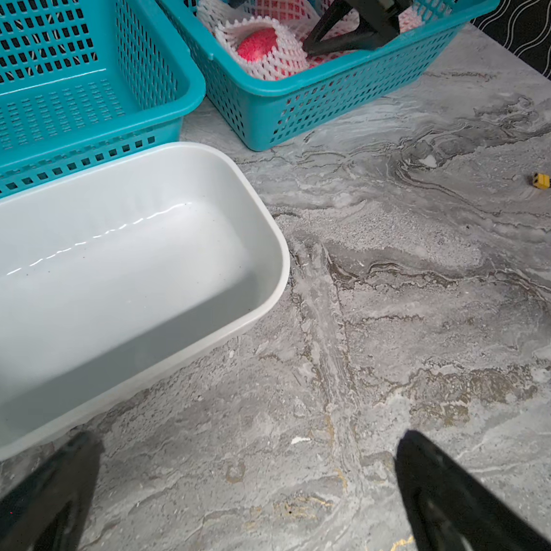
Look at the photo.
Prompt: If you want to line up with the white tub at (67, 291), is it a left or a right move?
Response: left

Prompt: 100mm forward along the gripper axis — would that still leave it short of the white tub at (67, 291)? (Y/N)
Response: Y

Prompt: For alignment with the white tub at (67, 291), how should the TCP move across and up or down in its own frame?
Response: left: 156mm and down: 50mm

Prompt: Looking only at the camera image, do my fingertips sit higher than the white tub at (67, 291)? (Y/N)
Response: N

